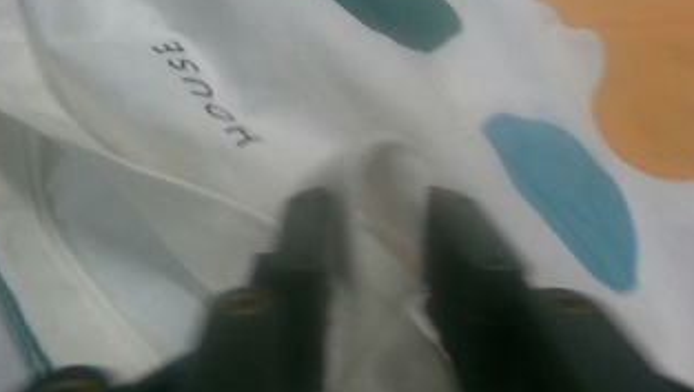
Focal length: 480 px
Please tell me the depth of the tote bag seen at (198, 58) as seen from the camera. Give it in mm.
137 mm.
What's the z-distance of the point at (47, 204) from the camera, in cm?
16.5 cm.
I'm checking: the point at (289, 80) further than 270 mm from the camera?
No.
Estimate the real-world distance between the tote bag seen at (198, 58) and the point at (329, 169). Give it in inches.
2.2 in.
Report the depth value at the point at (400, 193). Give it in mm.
109 mm.
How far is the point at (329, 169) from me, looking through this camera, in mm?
114 mm.
